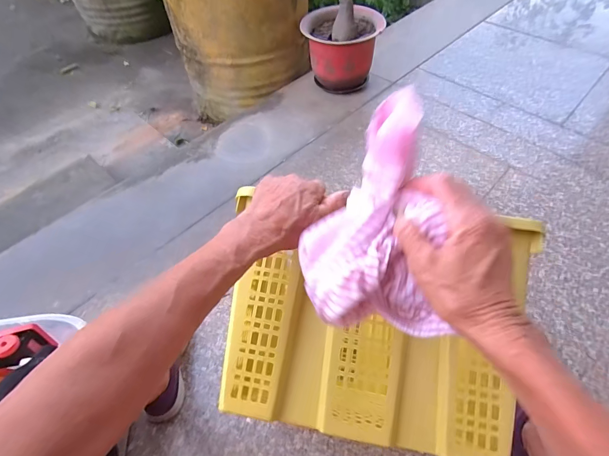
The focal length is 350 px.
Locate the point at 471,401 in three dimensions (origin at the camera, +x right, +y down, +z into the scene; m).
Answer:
(0.167, 0.174, 0.345)

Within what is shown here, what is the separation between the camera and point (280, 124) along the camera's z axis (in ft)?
4.151

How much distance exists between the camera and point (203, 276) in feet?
0.924

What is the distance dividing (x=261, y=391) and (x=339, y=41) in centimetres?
129.9

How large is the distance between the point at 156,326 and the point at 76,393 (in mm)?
58

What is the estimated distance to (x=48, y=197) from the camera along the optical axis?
4.075ft

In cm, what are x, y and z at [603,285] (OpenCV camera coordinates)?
(74.8, 14.4, 86.3)

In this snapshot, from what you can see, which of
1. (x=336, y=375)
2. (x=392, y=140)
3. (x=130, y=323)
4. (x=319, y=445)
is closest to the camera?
(x=130, y=323)

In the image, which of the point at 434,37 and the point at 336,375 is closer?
the point at 336,375

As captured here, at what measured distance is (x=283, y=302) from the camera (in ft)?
1.286

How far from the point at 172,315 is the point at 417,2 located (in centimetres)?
243.6

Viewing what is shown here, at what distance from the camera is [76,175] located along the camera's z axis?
1268 millimetres

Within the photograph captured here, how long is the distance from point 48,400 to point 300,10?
1565mm

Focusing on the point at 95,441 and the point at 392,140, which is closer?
the point at 95,441

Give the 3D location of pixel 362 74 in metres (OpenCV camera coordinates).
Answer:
(0.226, -0.600, 1.353)

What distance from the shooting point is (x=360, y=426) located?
0.350 meters

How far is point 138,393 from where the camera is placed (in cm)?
22.9

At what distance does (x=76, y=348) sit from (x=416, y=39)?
1932 millimetres

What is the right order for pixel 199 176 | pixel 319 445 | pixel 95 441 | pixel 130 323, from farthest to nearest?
pixel 199 176 → pixel 319 445 → pixel 130 323 → pixel 95 441

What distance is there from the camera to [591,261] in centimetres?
90.8

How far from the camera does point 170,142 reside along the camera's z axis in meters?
1.535

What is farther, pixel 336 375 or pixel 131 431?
pixel 131 431

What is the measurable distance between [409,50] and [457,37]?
10.88 inches
